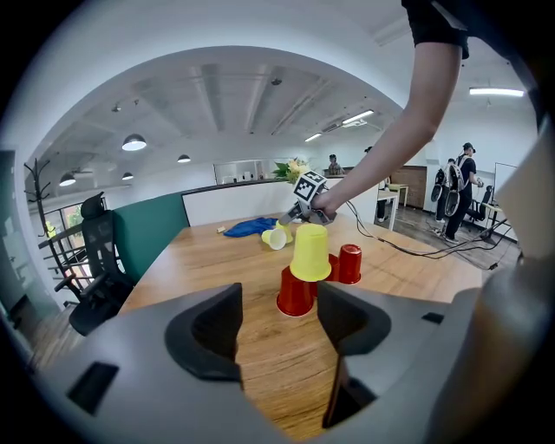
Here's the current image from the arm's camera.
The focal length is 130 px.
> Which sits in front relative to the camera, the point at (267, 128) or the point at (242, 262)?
The point at (242, 262).
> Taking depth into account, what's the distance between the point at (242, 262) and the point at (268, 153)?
Around 5.84 meters.
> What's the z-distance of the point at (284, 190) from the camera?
Around 0.88 meters.
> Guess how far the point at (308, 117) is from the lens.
Around 3.94 meters.
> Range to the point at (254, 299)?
Around 0.25 meters.
